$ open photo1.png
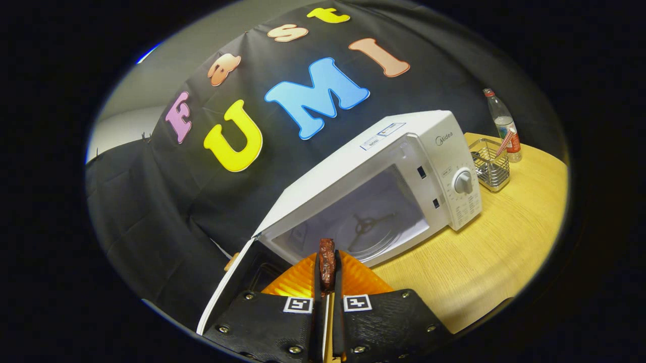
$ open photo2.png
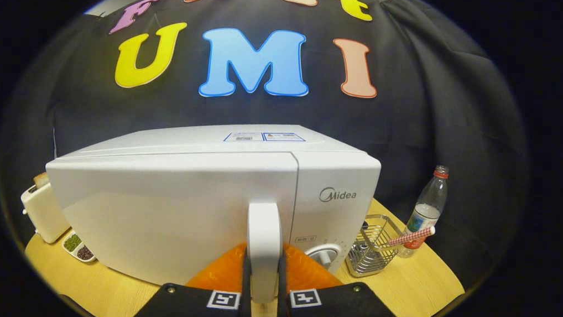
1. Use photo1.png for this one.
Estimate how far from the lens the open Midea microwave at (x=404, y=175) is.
Looks like 7.8 inches.
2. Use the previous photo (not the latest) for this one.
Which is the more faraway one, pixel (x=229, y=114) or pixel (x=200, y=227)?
Pixel (x=200, y=227) is further.
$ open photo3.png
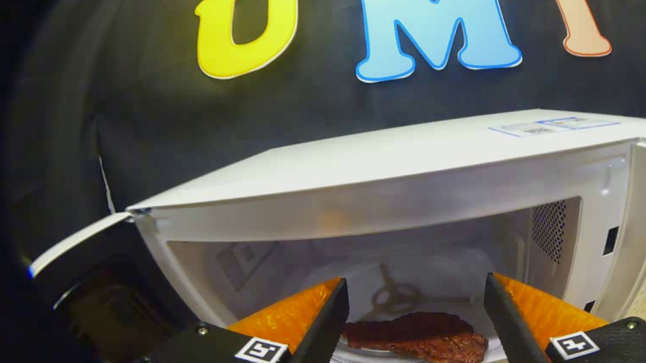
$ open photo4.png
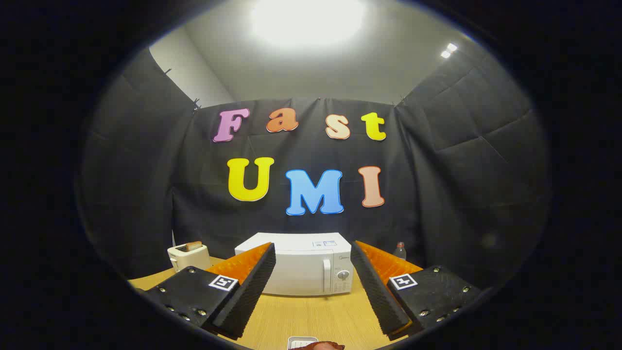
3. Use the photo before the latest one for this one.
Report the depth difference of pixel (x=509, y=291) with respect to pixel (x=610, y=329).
Pixel (x=509, y=291) is 2.4 inches farther back.
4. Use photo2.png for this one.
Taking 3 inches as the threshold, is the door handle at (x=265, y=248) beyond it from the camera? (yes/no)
yes
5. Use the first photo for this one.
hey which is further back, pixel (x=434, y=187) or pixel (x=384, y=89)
Pixel (x=384, y=89) is further.
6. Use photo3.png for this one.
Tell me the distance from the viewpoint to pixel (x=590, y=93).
13.7 inches, roughly.
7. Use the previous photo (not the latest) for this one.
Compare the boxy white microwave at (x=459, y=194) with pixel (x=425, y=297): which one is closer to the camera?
The boxy white microwave at (x=459, y=194) is nearer.
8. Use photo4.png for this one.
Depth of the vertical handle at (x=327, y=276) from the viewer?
About 16.3 inches from the camera.
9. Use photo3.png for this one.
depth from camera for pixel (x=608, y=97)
Roughly 12.9 inches.
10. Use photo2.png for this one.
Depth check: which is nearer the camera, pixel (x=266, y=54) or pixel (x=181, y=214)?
Pixel (x=181, y=214), by the look of it.
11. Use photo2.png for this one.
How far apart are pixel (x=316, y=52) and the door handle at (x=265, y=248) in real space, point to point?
~25.2 inches
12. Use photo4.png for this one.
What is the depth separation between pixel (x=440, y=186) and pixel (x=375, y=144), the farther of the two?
It's 13.7 inches farther away.
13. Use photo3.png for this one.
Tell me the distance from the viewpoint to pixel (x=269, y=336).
3.7 inches from the camera.
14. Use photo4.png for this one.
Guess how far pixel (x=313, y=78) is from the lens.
Approximately 73.7 inches.
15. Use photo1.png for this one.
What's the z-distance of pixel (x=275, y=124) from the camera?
Pixel (x=275, y=124) sits about 23.1 inches away.
